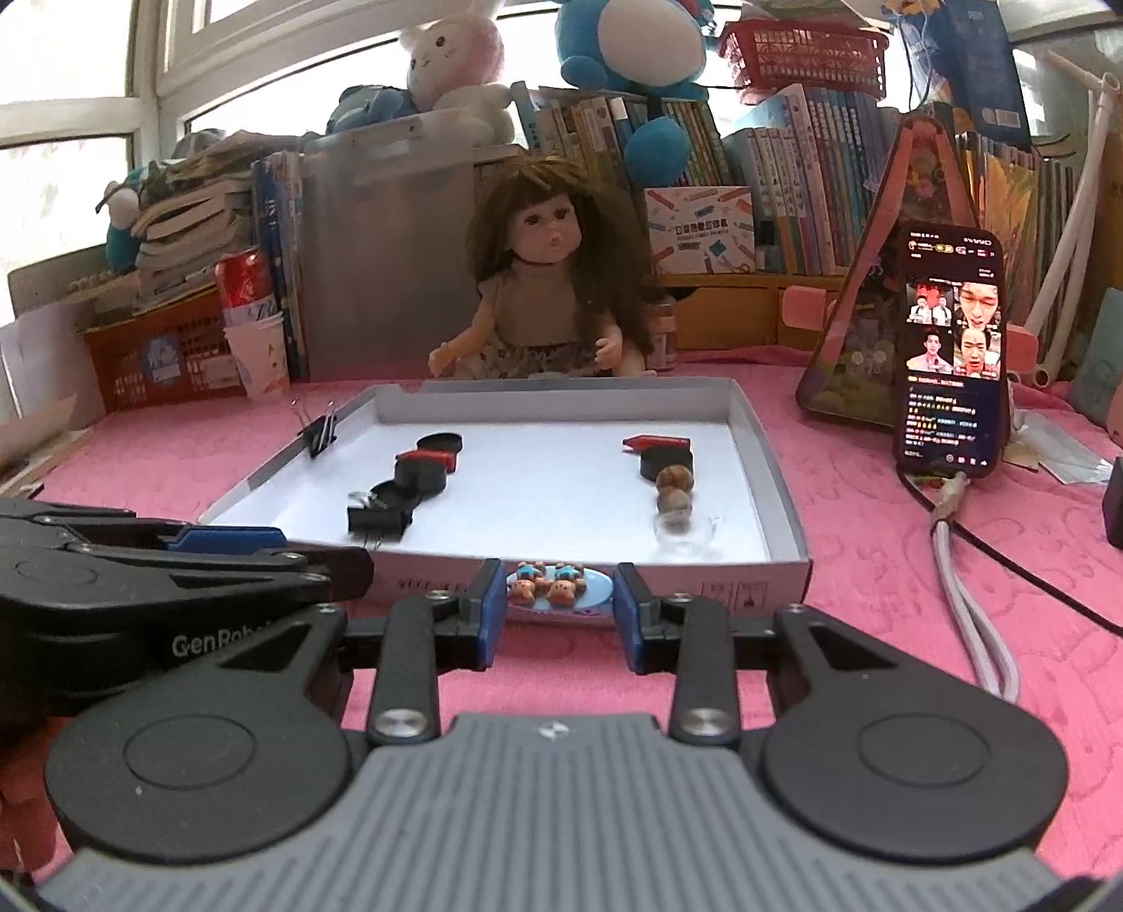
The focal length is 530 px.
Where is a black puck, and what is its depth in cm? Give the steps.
Pixel: (653, 460)
Opposite edges: (640, 468), (692, 454)
Span in pixels = √((692 - 640)² + (468 - 454)²) = 54 px
True span ≈ 3.5 cm
Distance from the camera = focal length × true span / span in pixels = 530 × 3.5 / 54 = 34.4 cm
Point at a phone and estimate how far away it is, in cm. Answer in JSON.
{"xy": [953, 413], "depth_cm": 27.1}
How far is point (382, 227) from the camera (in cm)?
55.1
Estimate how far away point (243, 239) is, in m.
0.535
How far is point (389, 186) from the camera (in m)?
0.535
